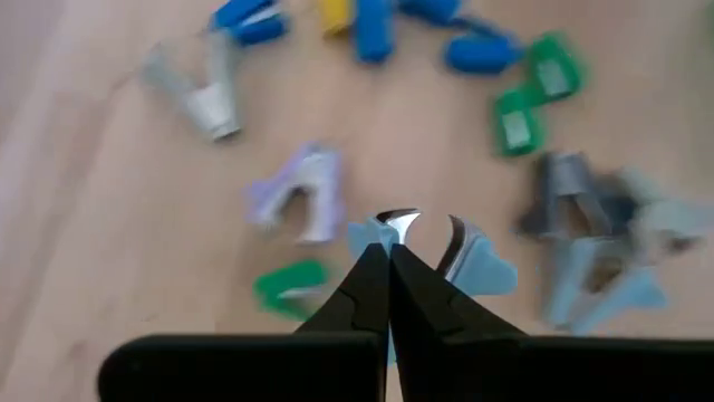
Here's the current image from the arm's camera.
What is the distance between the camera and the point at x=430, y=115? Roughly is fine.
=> Looks like 21 centimeters.
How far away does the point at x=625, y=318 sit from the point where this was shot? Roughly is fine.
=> About 21 centimeters.
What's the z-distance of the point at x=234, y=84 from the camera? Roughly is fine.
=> 21 centimeters or so.
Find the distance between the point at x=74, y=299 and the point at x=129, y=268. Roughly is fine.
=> Somewhere around 3 centimeters.
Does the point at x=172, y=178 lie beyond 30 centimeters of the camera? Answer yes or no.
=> No
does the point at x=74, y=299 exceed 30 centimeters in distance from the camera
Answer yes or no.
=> No
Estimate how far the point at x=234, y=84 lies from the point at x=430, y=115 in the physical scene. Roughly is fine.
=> About 11 centimeters.
